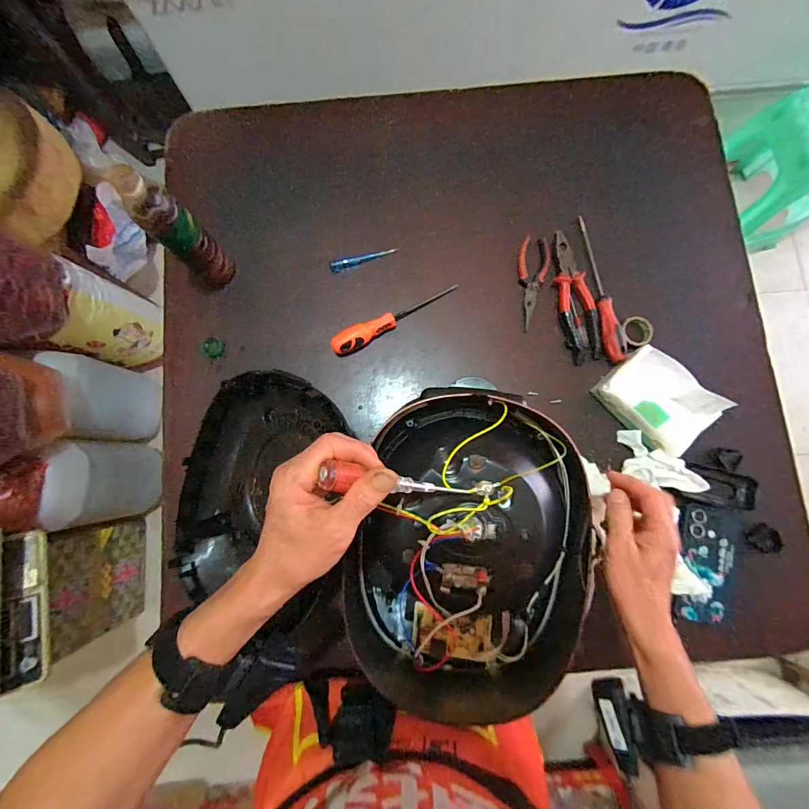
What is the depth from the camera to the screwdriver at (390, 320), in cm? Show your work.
Edges: (335, 354), (457, 285)
True size parallel to the image plane ≈ 22.4 cm
Apparent size = sqrt((457 - 335)^2 + (354 - 285)^2) = 140 px
Focal length ≈ 380 px
Distance = focal length * true size / apparent size = 380 * 22.4 / 140 = 60.8 cm
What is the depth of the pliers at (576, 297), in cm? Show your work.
Edges: (558, 230), (588, 358)
True size parallel to the image plane ≈ 20.9 cm
Apparent size = sqrt((588 - 558)^2 + (358 - 230)^2) = 131 px
Distance = focal length * true size / apparent size = 380 * 20.9 / 131 = 60.6 cm
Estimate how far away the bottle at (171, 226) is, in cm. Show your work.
Edges: (109, 169), (232, 280)
True size parallel to the image plane ≈ 22.7 cm
Apparent size = sqrt((232 - 109)^2 + (280 - 169)^2) = 166 px
Distance = focal length * true size / apparent size = 380 * 22.7 / 166 = 52.0 cm
